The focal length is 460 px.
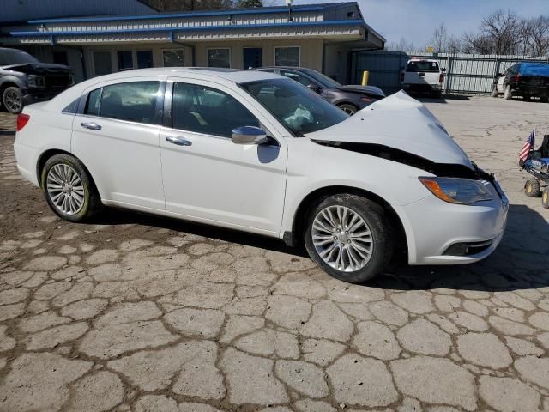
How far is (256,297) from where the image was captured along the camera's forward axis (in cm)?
346

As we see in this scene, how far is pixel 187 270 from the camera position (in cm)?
388

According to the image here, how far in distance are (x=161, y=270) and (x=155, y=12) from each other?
113 ft

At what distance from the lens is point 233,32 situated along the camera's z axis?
17938 mm

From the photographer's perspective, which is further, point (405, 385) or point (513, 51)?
point (513, 51)

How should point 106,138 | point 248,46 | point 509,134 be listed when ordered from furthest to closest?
point 248,46 > point 509,134 > point 106,138

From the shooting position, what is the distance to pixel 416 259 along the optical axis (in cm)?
341

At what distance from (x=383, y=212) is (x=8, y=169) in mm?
6253

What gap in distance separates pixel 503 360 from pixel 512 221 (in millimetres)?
2778

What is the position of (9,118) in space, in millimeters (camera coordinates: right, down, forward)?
(-7185, -2364, 12461)

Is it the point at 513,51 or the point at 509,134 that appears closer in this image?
the point at 509,134

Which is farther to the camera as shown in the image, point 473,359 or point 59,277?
point 59,277

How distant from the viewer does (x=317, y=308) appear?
10.9ft

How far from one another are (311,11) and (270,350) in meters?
16.6

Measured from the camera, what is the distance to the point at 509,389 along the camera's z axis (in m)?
2.52

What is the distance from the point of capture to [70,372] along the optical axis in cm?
264

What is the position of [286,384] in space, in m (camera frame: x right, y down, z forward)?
(0.06, 0.99, 2.54)

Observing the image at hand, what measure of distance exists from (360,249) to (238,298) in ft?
3.29

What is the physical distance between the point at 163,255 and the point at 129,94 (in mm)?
1555

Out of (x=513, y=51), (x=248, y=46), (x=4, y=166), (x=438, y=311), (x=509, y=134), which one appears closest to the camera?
(x=438, y=311)

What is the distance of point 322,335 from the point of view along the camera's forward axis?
9.82 feet

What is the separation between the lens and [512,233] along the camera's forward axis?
474 cm

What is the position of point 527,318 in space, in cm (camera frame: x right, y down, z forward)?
(176, 79, 321)
